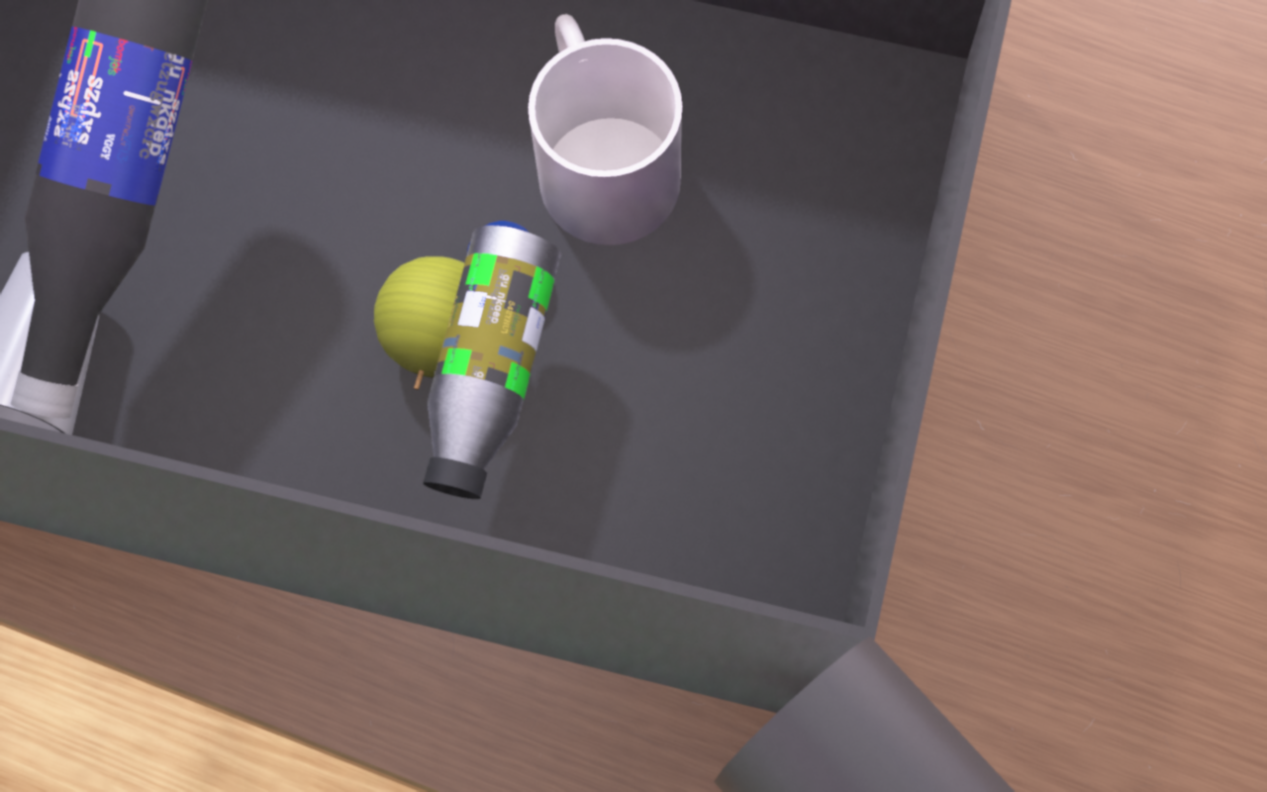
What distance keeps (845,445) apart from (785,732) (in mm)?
458

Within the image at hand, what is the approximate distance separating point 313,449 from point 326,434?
1.1 centimetres

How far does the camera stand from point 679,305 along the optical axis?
1055 mm

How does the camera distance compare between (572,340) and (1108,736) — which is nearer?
(1108,736)

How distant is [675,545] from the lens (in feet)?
3.32

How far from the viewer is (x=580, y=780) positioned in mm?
975

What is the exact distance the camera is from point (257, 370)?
3.434 ft

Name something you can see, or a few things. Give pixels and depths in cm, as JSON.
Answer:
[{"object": "mug", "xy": [606, 131], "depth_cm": 108.5}]

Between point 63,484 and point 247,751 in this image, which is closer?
point 63,484

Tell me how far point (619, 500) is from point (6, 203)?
391 mm

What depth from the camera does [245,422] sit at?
1.04 m

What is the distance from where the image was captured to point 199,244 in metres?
1.07

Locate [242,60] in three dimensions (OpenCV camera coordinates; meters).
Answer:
(-0.228, -0.195, 1.108)

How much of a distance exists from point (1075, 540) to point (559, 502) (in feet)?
0.90

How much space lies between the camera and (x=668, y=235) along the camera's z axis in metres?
1.07

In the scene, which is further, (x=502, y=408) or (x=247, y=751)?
(x=247, y=751)

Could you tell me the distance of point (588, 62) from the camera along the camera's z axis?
3.358ft

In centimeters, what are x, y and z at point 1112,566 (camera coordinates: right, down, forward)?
(25.3, 9.0, 100.6)
